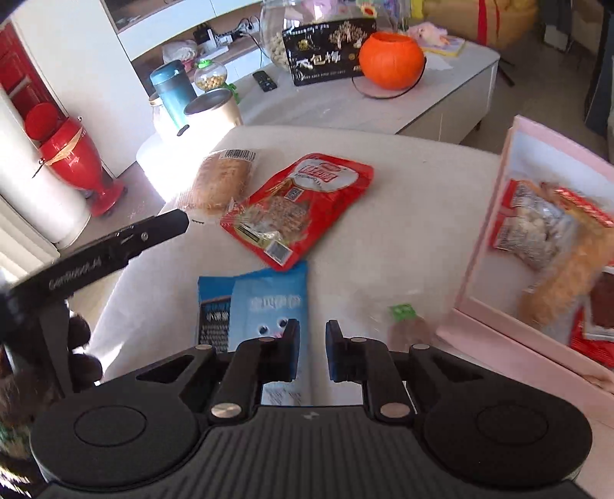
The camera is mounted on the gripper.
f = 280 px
Estimate the distance from the camera to the table located at (403,184).
24.7 centimetres
Say the depth of the blue packet located at (265,303).
19.7 centimetres
Please determine how far apart the blue packet located at (265,303) and the red packet located at (303,207) are.
8.3 centimetres
Depth comparison between the red packet located at (303,207) and the point at (235,391): which is farther?
the red packet located at (303,207)
Depth estimate for the point at (205,336), please.
19.2 centimetres
